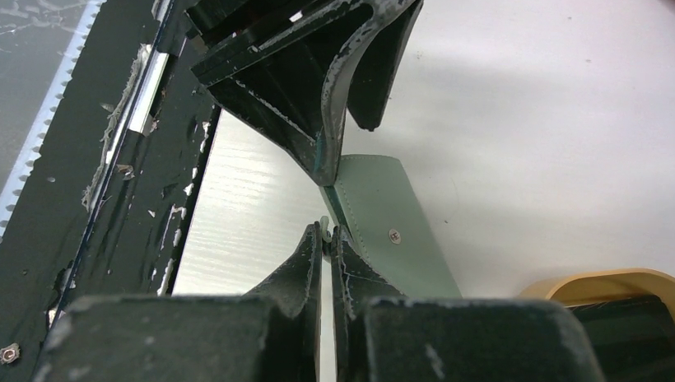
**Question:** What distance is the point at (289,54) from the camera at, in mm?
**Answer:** 131 mm.

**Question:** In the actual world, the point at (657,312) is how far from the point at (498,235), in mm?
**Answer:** 92 mm.

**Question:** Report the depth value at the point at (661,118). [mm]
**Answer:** 276 mm.

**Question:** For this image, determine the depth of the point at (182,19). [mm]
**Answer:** 286 mm.

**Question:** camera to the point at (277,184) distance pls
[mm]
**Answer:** 249 mm.

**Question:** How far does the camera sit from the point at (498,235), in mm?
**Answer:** 244 mm.

